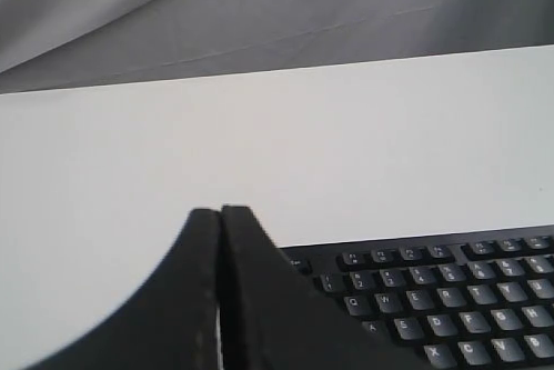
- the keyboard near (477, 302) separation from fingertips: 26.6 cm
